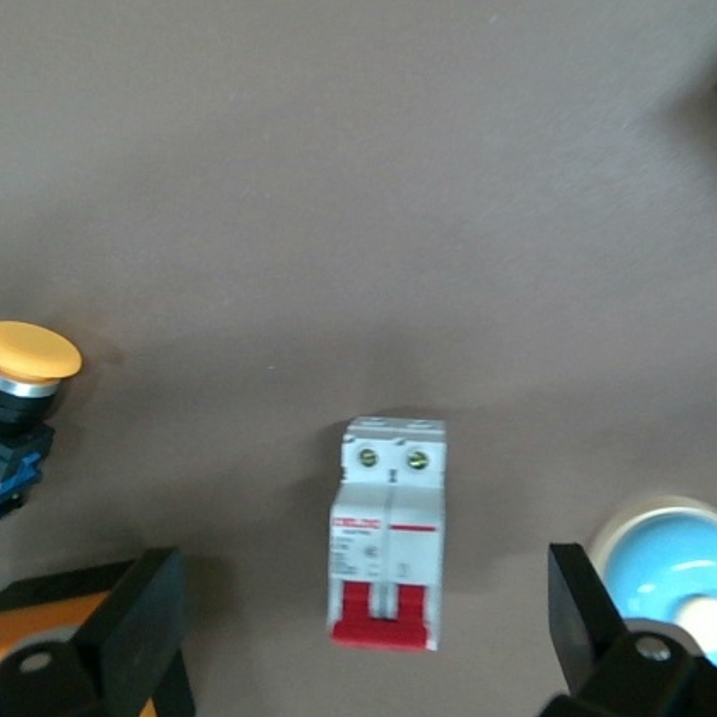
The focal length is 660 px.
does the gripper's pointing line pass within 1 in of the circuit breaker yes
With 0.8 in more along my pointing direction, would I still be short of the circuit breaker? yes
